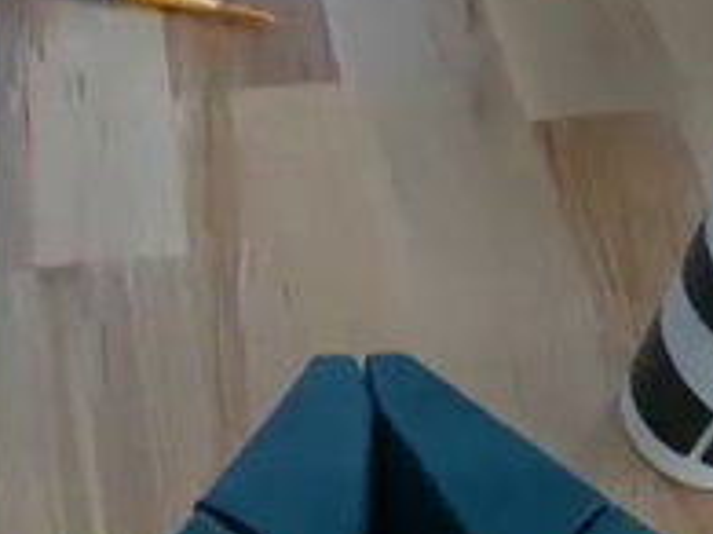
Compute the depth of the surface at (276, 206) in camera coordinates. 0.279 meters
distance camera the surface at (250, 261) 0.269 meters
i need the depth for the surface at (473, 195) 0.286 meters
